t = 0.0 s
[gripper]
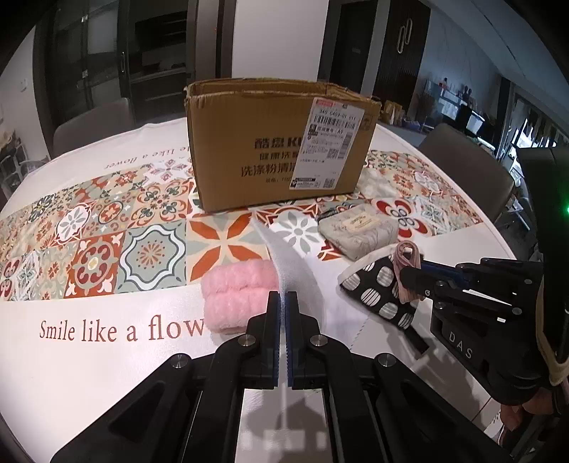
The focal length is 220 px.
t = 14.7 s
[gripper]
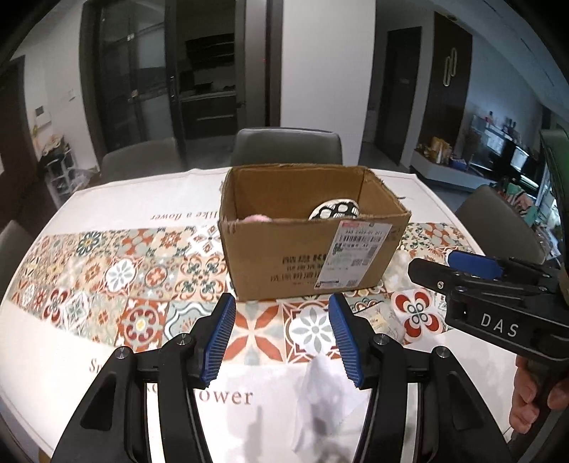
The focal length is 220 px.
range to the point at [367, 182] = 33.8 centimetres
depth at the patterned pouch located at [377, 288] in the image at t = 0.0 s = 18.6 centimetres
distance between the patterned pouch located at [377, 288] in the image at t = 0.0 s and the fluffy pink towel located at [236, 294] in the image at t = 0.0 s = 12.5 centimetres
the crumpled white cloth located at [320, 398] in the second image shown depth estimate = 21.7 centimetres
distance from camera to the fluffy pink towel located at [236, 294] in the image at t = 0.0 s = 15.2 centimetres
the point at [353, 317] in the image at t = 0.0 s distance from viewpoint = 19.6 centimetres
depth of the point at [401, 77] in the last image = 200.0 centimetres
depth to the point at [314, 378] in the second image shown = 23.7 centimetres
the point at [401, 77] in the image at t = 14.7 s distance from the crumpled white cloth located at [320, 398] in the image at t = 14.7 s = 340.9 centimetres
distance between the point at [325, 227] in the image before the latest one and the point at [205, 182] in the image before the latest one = 14.9 centimetres
